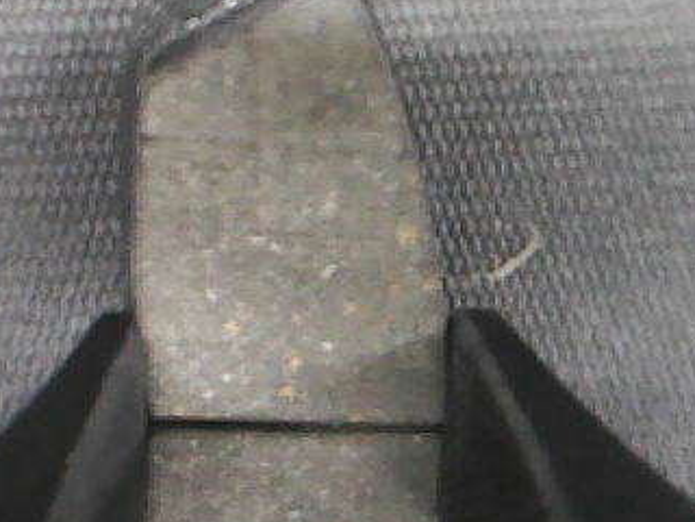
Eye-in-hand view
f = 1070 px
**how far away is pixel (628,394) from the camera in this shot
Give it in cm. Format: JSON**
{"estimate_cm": 15.4}

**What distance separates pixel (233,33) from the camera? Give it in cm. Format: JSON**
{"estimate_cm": 11.2}

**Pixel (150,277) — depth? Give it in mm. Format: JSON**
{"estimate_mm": 114}

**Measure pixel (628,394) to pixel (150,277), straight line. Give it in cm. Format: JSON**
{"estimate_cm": 7.3}

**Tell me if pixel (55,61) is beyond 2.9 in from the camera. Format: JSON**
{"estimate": true}

